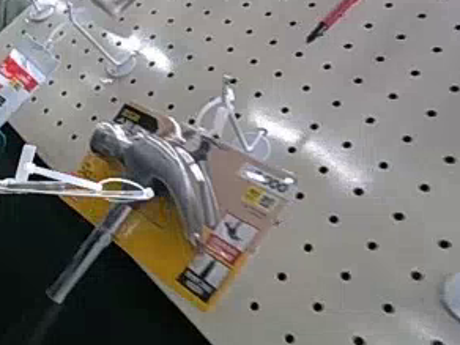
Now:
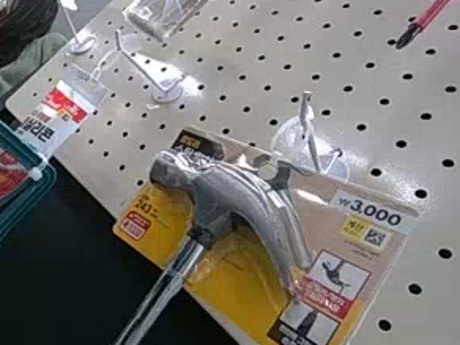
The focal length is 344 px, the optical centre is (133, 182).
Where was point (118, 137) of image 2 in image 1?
[72, 108]
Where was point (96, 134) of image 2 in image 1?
[51, 104]
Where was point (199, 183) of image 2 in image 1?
[130, 152]
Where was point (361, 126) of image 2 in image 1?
[285, 109]
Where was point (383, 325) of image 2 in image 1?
[281, 276]
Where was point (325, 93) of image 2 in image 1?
[259, 77]
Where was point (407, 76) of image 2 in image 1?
[326, 66]
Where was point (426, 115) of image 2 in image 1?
[336, 103]
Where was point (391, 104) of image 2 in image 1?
[311, 91]
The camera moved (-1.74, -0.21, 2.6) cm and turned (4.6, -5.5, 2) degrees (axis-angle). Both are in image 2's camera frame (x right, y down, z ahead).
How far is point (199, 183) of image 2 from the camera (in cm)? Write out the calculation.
Match in image 1: (130, 152)
Lens distortion: small
Without the rotation = (130, 152) rotated by (-4.6, 5.5, -2) degrees = (162, 179)
Disparity in x = 162 − 199 = -37 px
Pixels from centre = 162 − 133 = 29 px
Depth = (focal length × move right − pixels from centre × move ahead) ÷ disparity = (344 × (-1.74) − 29 × 2.6) ÷ (-37) = (-598.56 − 75.4) ÷ (-37) = -673.96 ÷ (-37) = 18.2 cm
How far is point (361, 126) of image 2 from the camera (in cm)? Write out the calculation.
Match in image 1: (285, 109)
Lens distortion: small
Without the rotation = (285, 109) rotated by (-4.6, 5.5, -2) degrees = (321, 129)
Disparity in x = 321 − 361 = -40 px
Pixels from centre = 321 − 133 = 188 px
Depth = (focal length × move right − pixels from centre × move ahead) ÷ disparity = (344 × (-1.74) − 188 × 2.6) ÷ (-40) = (-598.56 − 488.8) ÷ (-40) = -1087.36 ÷ (-40) = 27.2 cm
